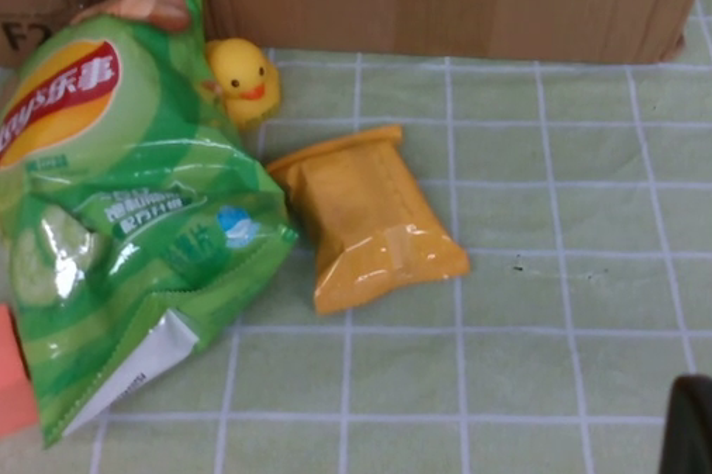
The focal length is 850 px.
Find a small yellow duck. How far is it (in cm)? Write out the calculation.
Pixel: (242, 80)
Endpoints: (232, 38), (261, 118)
Span in the image = √((261 − 232)² + (118 − 38)²) = 85 px
Real span ≈ 4.2 cm
Depth = focal length × real span / span in the image = 850 × 4.2 / 85 = 42.0 cm
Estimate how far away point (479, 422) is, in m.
0.345
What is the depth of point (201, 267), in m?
0.316
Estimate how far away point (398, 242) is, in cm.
36.8
